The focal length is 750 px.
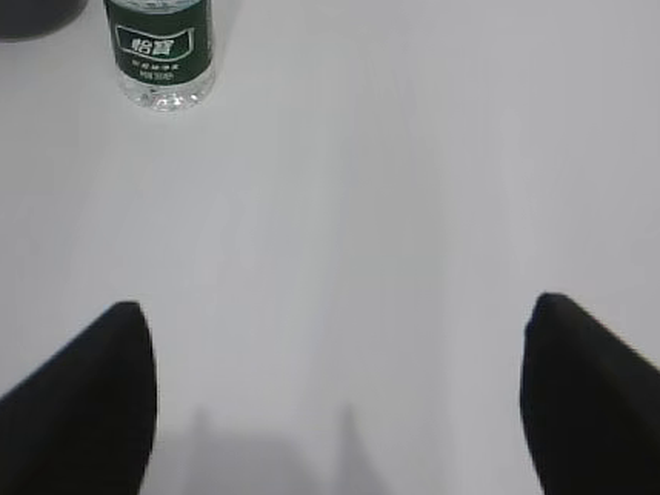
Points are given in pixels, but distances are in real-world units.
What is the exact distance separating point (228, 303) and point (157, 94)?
133mm

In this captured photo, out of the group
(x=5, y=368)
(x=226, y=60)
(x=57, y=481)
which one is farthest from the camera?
(x=226, y=60)

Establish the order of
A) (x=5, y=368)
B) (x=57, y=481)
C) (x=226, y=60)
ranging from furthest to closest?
(x=226, y=60) → (x=5, y=368) → (x=57, y=481)

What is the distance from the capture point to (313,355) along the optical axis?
1.151ft

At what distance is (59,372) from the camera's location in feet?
0.315

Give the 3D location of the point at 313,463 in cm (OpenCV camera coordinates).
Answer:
(-0.7, 9.0, 32.3)

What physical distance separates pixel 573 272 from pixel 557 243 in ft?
0.060

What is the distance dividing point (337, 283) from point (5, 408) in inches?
11.33

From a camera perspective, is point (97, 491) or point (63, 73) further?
point (63, 73)

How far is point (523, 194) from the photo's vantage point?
1.352 ft

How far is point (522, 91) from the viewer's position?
0.460 m

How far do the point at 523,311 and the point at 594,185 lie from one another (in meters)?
0.098

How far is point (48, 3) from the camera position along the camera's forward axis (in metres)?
0.442

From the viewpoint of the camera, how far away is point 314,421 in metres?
0.333

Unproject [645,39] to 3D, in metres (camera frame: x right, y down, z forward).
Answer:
(0.211, -0.140, 0.495)

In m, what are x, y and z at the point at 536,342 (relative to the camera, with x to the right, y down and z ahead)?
(0.031, 0.014, 0.114)

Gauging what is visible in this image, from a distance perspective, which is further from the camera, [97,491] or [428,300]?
[428,300]

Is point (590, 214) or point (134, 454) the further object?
point (590, 214)

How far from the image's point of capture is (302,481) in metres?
0.318

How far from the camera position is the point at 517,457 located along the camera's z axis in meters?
0.328

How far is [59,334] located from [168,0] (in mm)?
167

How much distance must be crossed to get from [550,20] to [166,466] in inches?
14.69

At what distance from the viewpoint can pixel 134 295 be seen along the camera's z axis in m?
0.364
